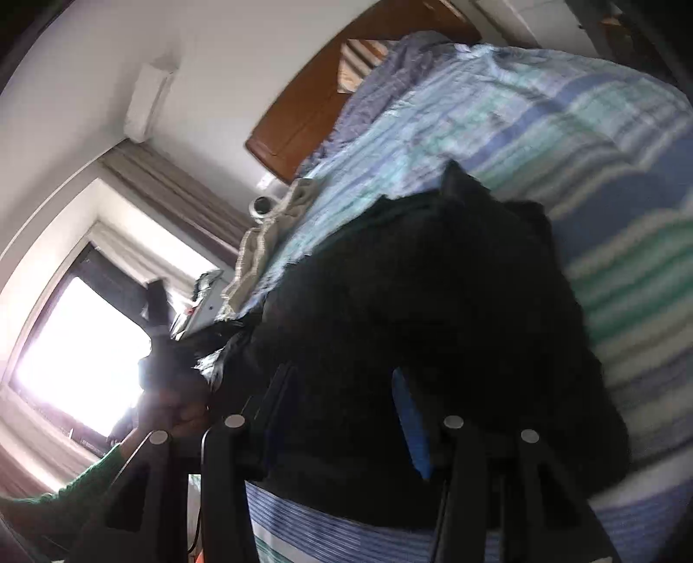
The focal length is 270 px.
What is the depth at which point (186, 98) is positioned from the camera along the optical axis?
1459 mm

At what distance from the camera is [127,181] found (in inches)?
66.65

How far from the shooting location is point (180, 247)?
2149 mm

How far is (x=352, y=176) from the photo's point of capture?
0.730 m

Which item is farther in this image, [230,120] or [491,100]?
[230,120]

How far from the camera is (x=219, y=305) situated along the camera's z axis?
2.148 m

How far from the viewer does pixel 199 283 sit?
225.3cm

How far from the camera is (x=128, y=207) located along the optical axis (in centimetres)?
183.8

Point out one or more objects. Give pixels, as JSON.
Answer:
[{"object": "striped bed", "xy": [541, 112]}]

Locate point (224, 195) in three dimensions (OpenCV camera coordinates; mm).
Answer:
(-1123, -1009, 2268)

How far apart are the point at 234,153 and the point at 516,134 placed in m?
2.246

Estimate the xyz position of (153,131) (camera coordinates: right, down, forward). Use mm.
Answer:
(-1784, -1609, 1703)

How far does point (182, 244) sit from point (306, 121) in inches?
60.85

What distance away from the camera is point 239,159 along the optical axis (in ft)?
6.346

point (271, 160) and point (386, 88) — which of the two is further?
point (271, 160)

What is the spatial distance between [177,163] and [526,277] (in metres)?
2.842

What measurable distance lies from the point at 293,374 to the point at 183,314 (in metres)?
2.851

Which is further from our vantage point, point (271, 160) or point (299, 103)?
point (271, 160)
